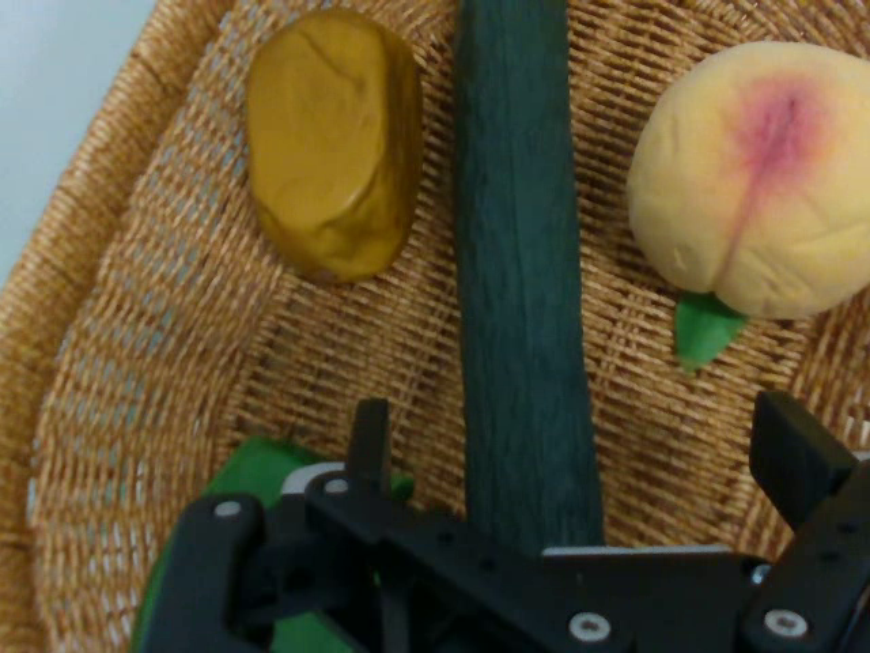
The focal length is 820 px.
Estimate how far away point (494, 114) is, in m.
0.245
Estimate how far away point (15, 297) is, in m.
0.234
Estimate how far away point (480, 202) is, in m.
0.241
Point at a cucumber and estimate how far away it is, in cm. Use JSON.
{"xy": [524, 245], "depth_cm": 23.2}
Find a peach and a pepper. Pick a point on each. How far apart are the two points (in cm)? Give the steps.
Peach: pixel (761, 191), depth ~ 21.1 cm
Pepper: pixel (250, 475), depth ~ 21.3 cm
Gap across the image ~ 15.0 cm
Depth gap = 21.3 - 21.1 = 0.2 cm
Distance = sqrt(gap across the image**2 + depth gap**2) = sqrt(15.0**2 + 0.2**2) = 15.0 cm
